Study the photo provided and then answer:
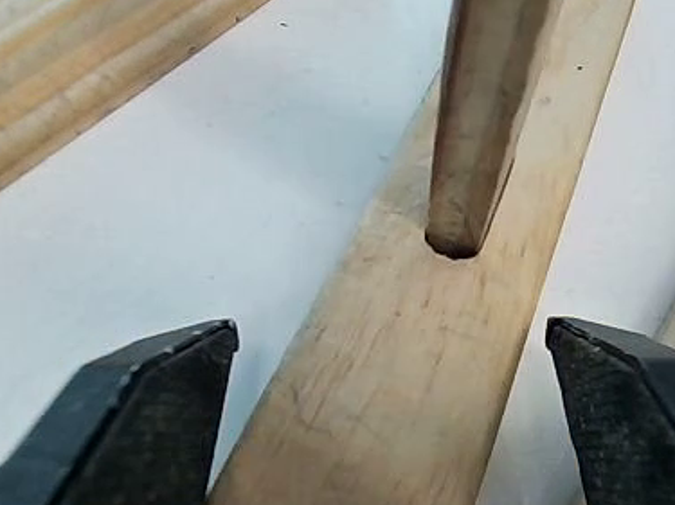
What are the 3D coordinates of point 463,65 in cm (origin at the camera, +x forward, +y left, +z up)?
(7.3, -1.6, 2.4)

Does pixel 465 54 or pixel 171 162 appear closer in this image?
pixel 465 54

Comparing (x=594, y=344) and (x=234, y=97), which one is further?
(x=234, y=97)

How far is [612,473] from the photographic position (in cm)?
7.0

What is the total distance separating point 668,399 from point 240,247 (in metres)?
0.095

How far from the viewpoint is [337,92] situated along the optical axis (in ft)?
0.516

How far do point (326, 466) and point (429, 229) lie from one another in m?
0.047

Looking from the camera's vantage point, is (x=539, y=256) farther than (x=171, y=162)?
No

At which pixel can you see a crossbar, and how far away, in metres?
(510, 33), 0.067 metres

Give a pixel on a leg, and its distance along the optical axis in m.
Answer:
(375, 480), 0.084 m

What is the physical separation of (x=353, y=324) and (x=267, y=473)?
29mm

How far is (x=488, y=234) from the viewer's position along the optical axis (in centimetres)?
10.7

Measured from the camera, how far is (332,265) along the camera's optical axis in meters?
0.128

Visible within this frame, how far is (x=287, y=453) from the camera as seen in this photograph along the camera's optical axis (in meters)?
0.085

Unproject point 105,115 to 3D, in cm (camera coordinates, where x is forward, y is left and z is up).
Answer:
(15.7, 6.1, 3.6)

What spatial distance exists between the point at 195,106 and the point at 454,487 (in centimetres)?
12.0

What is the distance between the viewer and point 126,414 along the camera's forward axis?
0.065 m

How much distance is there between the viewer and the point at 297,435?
3.44 inches

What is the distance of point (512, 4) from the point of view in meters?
0.064
